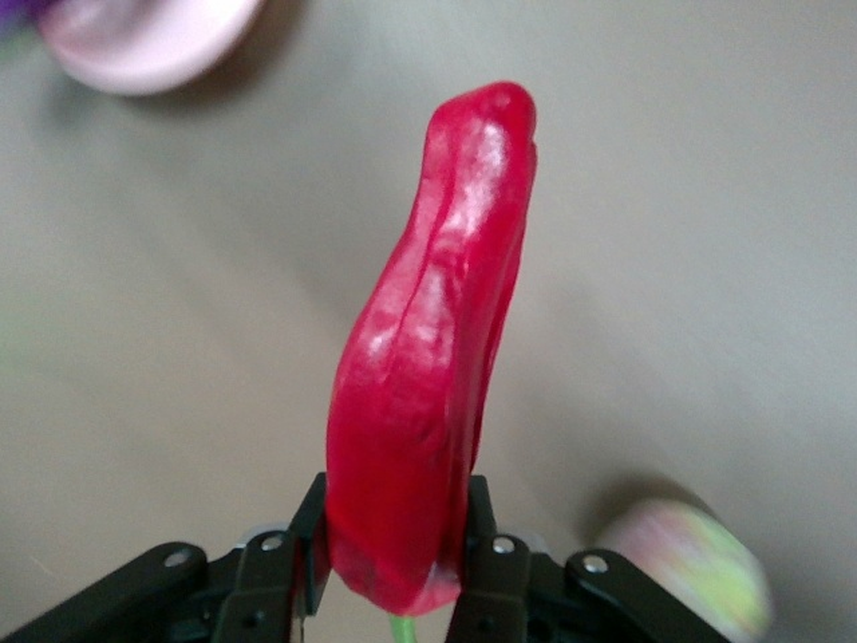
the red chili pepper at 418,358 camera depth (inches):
4.1
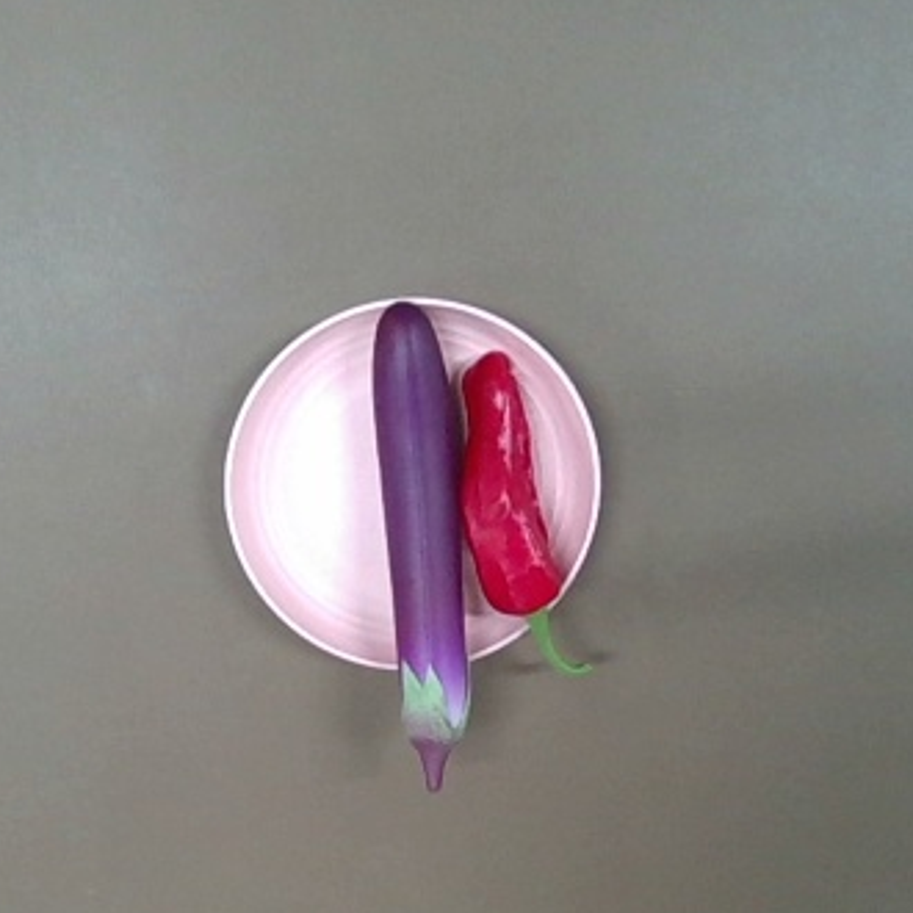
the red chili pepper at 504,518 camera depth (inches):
21.4
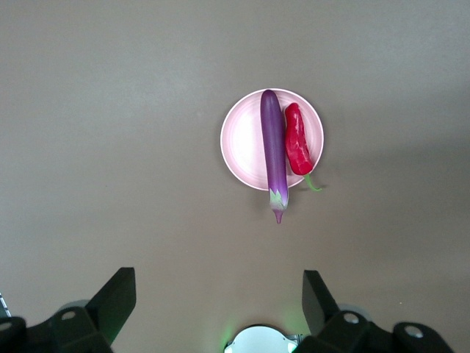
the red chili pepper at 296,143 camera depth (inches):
20.6
